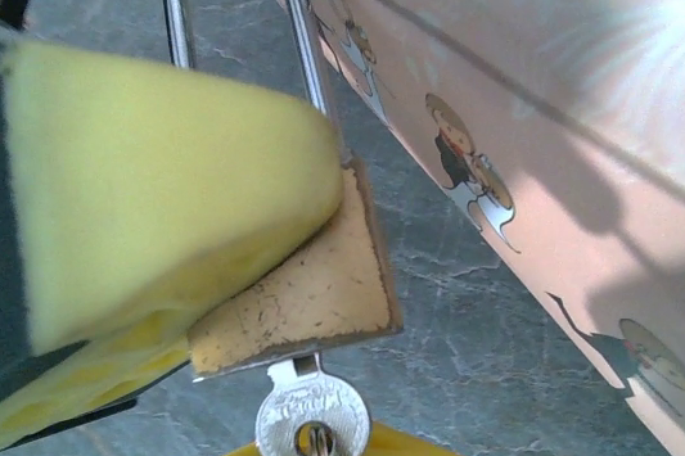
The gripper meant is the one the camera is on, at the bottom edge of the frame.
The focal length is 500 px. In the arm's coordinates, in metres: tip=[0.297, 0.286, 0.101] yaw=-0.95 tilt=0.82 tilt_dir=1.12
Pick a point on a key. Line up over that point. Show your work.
Key: at (312, 421)
Spot straight below the gripper: (464, 413)
Gap right in the picture: about 0.007 m, ignoring height (the point only appears left of the landing spot because of the viewpoint)
Gap up in the picture: about 0.006 m
Picture right, in the arm's axes = (cos(yaw), sin(yaw)) = (cos(-0.95), sin(-0.95)) = (0.582, -0.813)
Picture up, in the arm's axes = (-sin(yaw), cos(yaw)) = (0.813, 0.582)
Move = gap right * picture right + gap up * picture up = 0.007 * (0.582, -0.813) + 0.006 * (0.813, 0.582) = (0.009, -0.002) m
Target = tip + move = (0.297, 0.286) + (0.009, -0.002) = (0.306, 0.284) m
Distance to move = sqrt(0.009^2 + (-0.002)^2) = 0.009 m
Lined up already (within 0.02 m)? 0.009 < 0.02, so yes
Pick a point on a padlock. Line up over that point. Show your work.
Padlock: at (303, 290)
Spot straight below the gripper: (464, 413)
Gap right in the picture: about 0.010 m, ignoring height (the point only appears left of the landing spot because of the viewpoint)
Gap up in the picture: about 0.023 m
Picture right, in the arm's axes = (cos(yaw), sin(yaw)) = (cos(-0.95), sin(-0.95)) = (0.582, -0.813)
Picture up, in the arm's axes = (-sin(yaw), cos(yaw)) = (0.813, 0.582)
Move = gap right * picture right + gap up * picture up = 0.010 * (0.582, -0.813) + 0.023 * (0.813, 0.582) = (0.025, 0.005) m
Target = tip + move = (0.297, 0.286) + (0.025, 0.005) = (0.322, 0.291) m
Distance to move = sqrt(0.025^2 + 0.005^2) = 0.025 m
Lined up already (within 0.02 m)? 0.025 >= 0.02, so no
